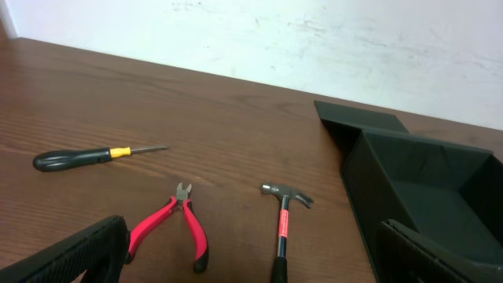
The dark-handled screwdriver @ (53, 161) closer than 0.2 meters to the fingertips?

no

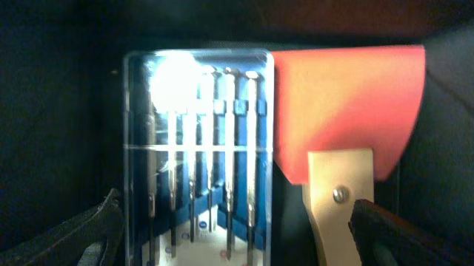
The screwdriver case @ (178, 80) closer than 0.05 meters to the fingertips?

no

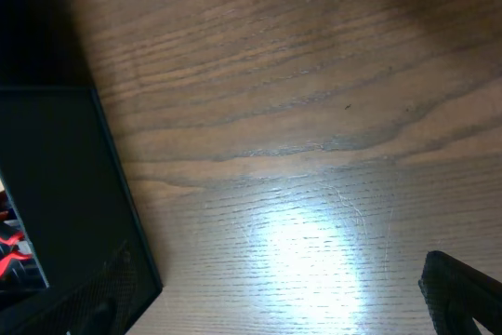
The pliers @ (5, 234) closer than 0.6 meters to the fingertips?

yes

